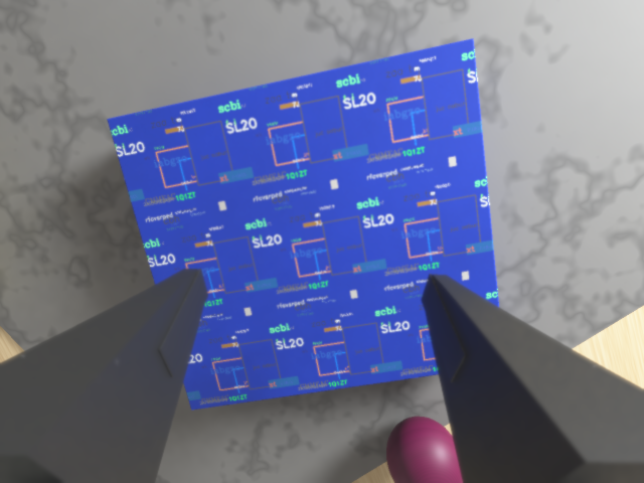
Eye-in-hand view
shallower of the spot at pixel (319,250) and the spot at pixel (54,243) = the spot at pixel (319,250)
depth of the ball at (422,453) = 0.147 metres
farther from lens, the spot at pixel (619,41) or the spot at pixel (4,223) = the spot at pixel (4,223)
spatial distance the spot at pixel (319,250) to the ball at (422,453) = 0.114 metres
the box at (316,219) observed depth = 0.132 metres
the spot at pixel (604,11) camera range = 0.140 metres
